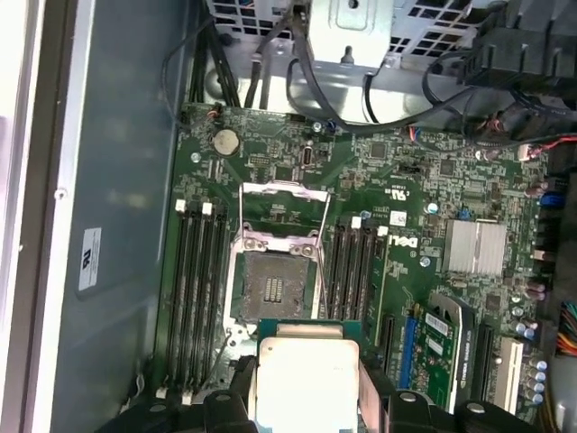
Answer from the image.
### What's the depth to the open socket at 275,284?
It's about 28.6 centimetres away.

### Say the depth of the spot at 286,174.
It's about 29.1 centimetres away.

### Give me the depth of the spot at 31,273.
Somewhere near 13.7 centimetres.

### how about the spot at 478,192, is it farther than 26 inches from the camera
nope

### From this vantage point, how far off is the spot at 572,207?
26.1 centimetres.

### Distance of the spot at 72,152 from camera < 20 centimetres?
yep

